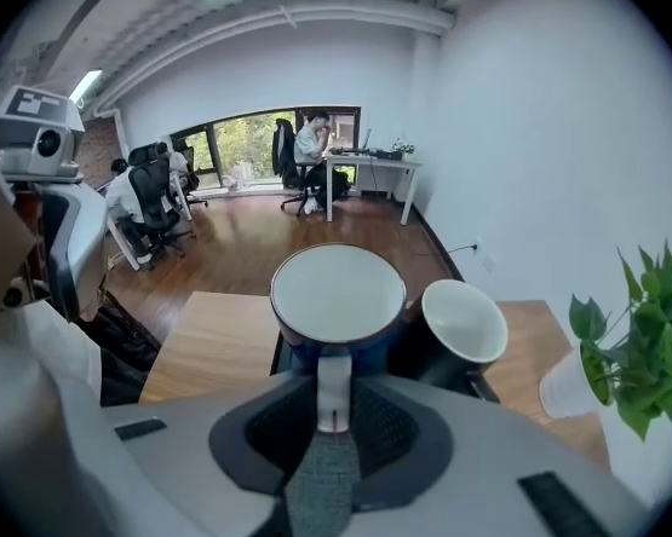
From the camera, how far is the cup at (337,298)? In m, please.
0.104
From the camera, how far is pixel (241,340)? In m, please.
0.233
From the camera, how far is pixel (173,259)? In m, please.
1.809
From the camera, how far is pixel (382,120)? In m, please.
2.375
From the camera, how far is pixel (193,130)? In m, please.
2.541
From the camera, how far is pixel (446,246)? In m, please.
1.681
